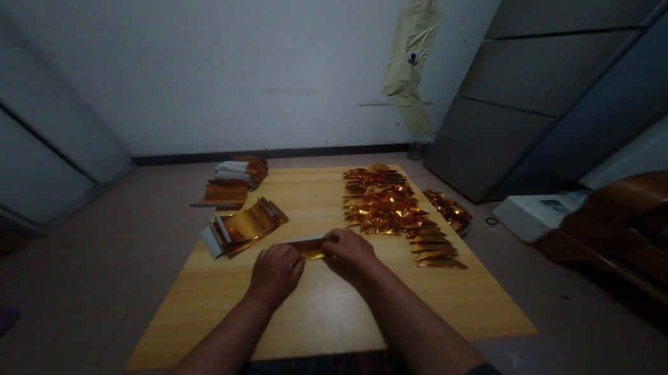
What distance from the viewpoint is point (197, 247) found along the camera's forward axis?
1.509 ft

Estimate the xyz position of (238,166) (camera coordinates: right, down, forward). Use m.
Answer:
(-0.284, -0.083, 0.577)

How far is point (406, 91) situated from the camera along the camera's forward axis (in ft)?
4.714

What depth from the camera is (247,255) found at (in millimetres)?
444

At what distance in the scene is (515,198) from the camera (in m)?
1.132

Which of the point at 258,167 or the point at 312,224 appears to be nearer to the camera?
the point at 312,224

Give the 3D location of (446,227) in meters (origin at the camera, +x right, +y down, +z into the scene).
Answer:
(0.273, 0.128, 0.517)

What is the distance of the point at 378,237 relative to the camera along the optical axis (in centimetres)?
49.1

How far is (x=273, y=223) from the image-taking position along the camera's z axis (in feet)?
1.626

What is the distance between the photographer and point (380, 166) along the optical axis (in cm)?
74.7

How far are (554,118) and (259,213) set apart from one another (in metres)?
1.298

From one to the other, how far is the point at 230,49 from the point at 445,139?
1.611 meters

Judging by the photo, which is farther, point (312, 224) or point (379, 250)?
point (312, 224)

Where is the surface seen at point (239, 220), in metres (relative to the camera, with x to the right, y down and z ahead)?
(-0.226, 0.102, 0.485)

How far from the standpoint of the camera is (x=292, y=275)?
14.98 inches

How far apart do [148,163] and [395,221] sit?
2306 millimetres

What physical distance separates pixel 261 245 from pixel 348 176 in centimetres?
37.9

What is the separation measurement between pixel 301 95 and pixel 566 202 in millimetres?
1812

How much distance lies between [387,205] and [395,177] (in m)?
0.198

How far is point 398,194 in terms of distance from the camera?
0.574 meters
